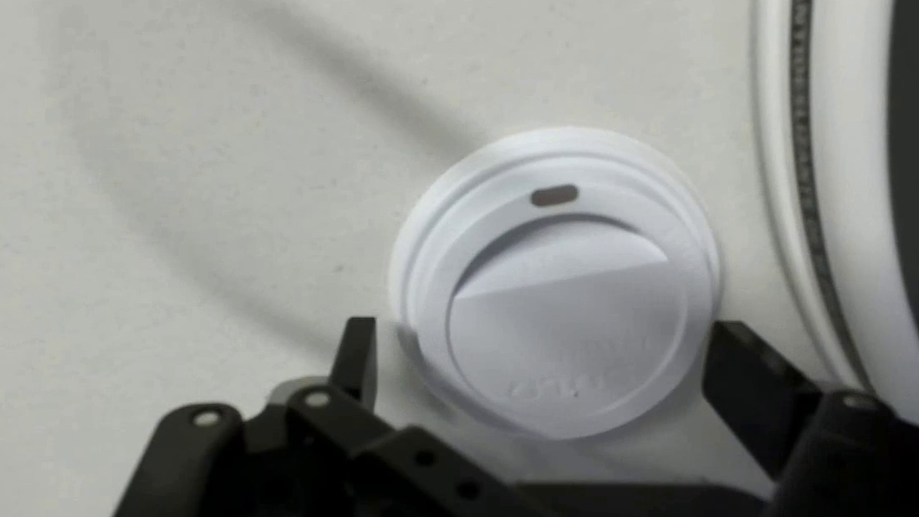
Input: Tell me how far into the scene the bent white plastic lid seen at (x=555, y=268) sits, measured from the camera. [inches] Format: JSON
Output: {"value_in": 6.2}
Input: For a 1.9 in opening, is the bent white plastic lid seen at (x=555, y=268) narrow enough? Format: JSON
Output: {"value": false}
